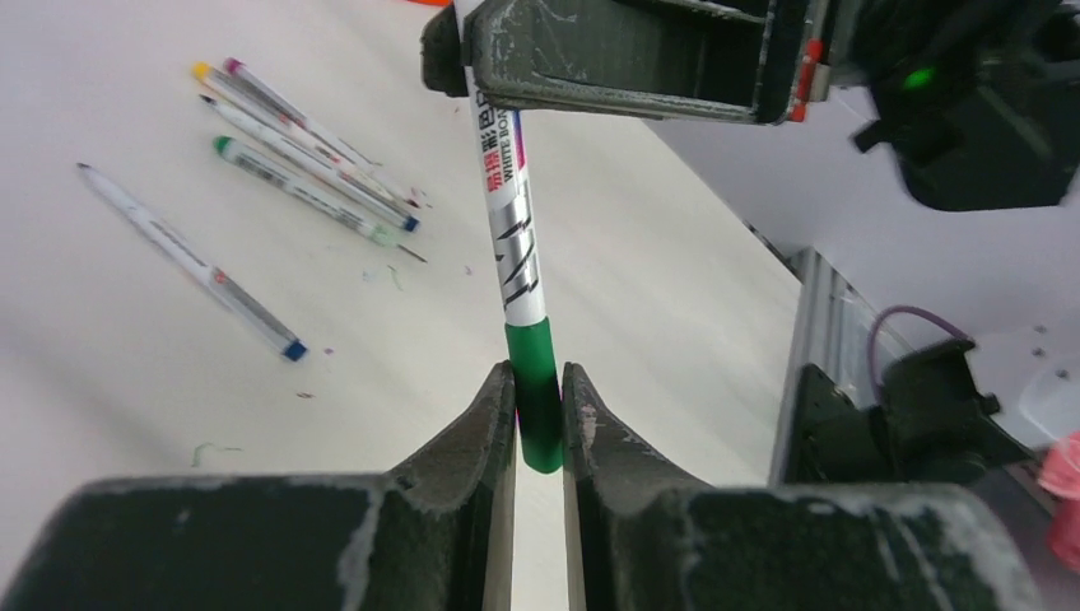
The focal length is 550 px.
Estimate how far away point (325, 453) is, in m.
0.256
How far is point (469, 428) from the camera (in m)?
0.097
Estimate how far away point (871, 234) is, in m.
0.644
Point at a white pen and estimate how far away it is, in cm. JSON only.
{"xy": [208, 274], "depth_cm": 26.2}
